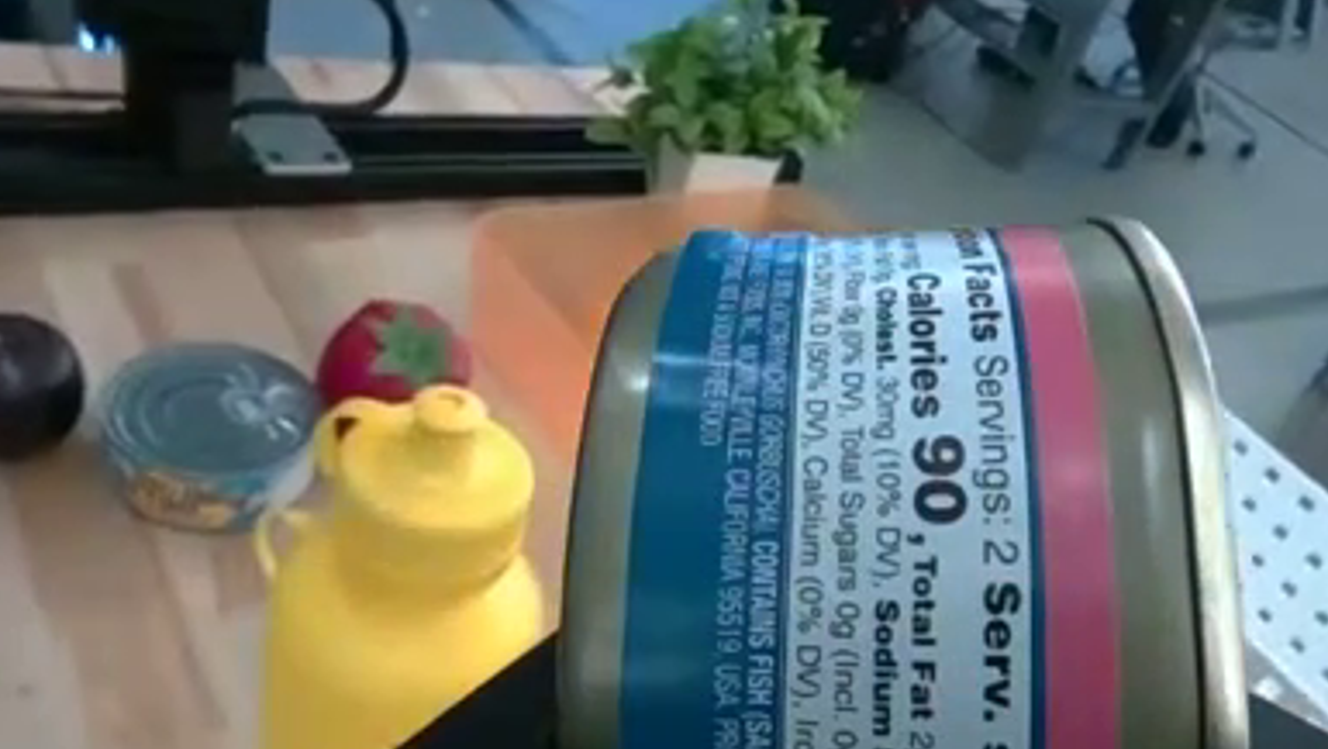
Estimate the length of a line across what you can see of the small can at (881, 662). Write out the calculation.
True size: about 4.3 cm
Edge pixels: (563, 662), (1240, 662)
Apparent size = 1240 - 563 = 677 px
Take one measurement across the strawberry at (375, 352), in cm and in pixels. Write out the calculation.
True size: about 6.2 cm
Edge pixels: (321, 355), (465, 348)
Apparent size = sqrt((465 - 321)^2 + (355 - 348)^2) = 144 px
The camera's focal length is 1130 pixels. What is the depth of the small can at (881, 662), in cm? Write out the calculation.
Depth = focal length * true size / apparent size = 1130 * 4.3 / 677 = 7.2 cm
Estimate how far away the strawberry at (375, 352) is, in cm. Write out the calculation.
Depth = focal length * true size / apparent size = 1130 * 6.2 / 144 = 48.7 cm
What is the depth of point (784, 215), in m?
0.733
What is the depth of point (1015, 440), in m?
0.076
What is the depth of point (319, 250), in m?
0.625
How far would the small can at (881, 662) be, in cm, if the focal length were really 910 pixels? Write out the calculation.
Depth = focal length * true size / apparent size = 910 * 4.3 / 677 = 5.8 cm
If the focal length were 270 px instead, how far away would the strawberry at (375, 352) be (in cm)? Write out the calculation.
Depth = focal length * true size / apparent size = 270 * 6.2 / 144 = 11.6 cm
